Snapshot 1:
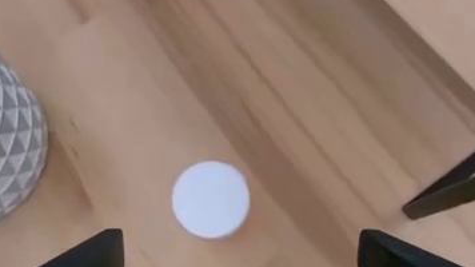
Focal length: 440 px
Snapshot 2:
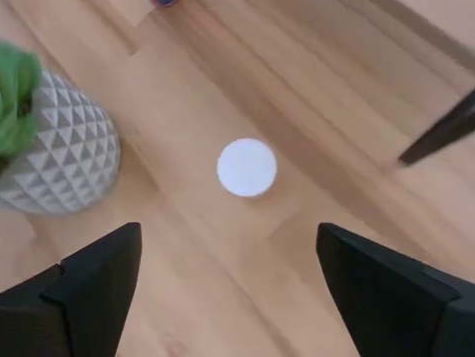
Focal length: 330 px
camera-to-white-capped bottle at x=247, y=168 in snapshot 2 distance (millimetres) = 245
